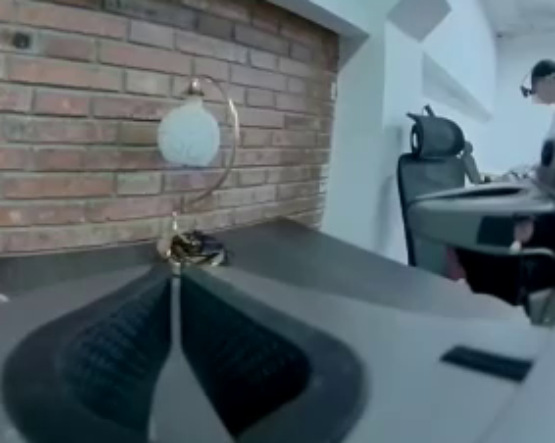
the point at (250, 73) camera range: 75.2 centimetres.
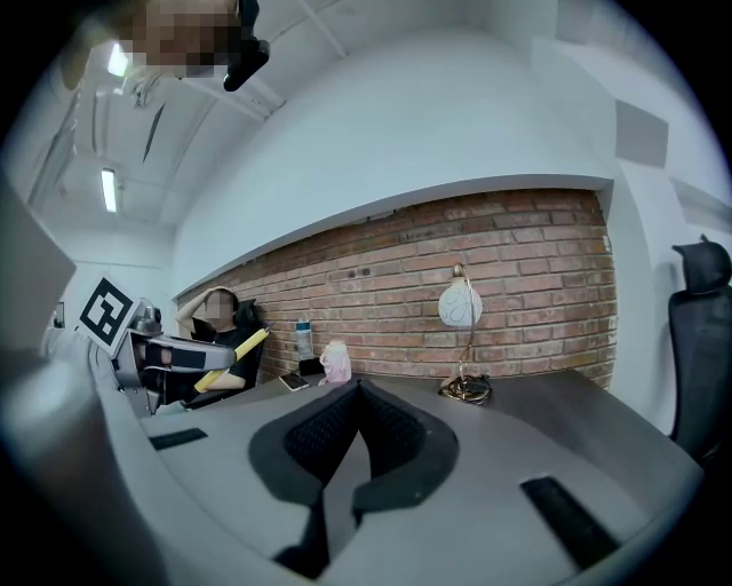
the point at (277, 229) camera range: 78.0 centimetres.
